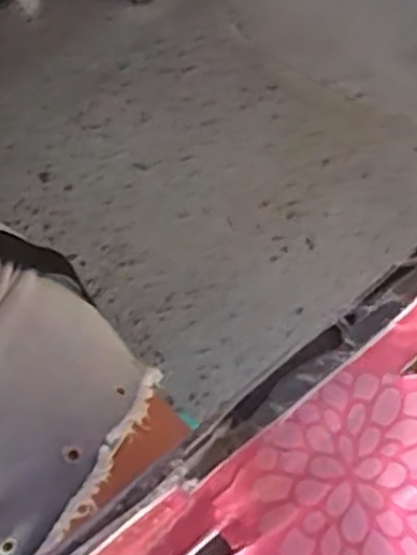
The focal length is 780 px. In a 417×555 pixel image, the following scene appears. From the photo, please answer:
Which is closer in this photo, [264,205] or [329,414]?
[329,414]

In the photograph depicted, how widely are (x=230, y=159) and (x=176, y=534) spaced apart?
3.774ft

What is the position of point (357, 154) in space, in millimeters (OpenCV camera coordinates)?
(263, -218, 1357)

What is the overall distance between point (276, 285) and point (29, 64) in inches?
27.08

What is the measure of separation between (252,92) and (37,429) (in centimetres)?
107.9

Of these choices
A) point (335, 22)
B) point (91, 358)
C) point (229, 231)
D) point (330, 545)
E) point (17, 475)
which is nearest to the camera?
point (330, 545)

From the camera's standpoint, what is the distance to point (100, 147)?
55.82 inches

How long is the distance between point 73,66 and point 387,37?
620 mm

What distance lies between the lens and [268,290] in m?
1.25

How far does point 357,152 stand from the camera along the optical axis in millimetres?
1361

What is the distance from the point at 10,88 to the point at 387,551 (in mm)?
1409

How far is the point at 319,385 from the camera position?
270 mm

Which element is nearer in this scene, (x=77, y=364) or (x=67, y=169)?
(x=77, y=364)

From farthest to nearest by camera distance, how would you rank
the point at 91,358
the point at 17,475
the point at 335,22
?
the point at 335,22 > the point at 91,358 > the point at 17,475

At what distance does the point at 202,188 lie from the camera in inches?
53.55

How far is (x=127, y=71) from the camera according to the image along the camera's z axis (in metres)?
1.47

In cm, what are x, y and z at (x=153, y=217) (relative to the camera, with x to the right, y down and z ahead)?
(-9.6, -10.6, 136.1)

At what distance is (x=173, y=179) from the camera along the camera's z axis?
137.7cm

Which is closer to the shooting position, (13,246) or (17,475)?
(17,475)

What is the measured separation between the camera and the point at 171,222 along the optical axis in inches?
53.07

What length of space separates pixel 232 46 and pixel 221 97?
0.415 ft

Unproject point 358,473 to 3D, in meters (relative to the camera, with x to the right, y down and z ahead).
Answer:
(0.048, 0.062, 0.258)

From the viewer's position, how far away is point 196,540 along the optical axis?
253 millimetres
